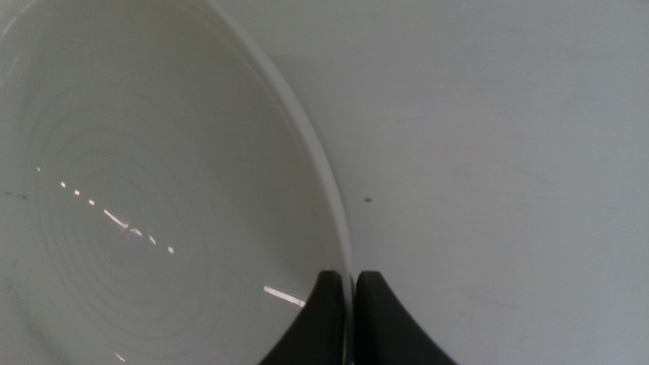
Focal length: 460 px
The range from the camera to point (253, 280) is seven inches.
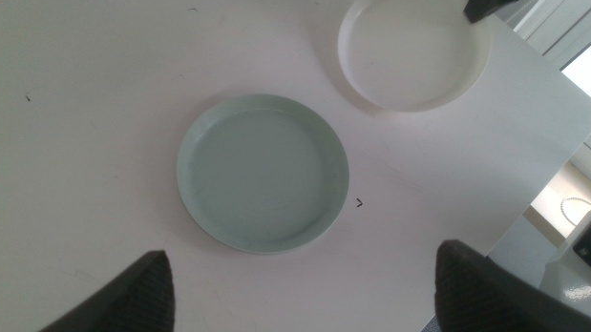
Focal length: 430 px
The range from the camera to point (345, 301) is eighteen inches.
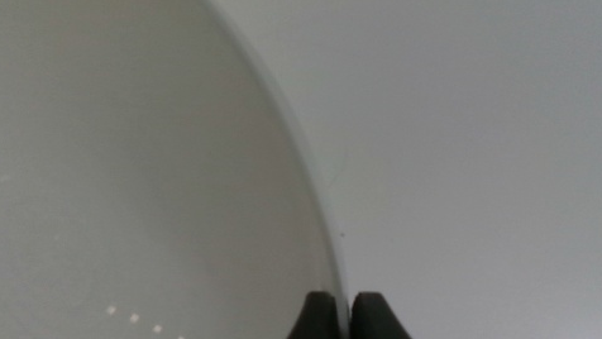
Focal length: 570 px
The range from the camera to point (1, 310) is seven inches.
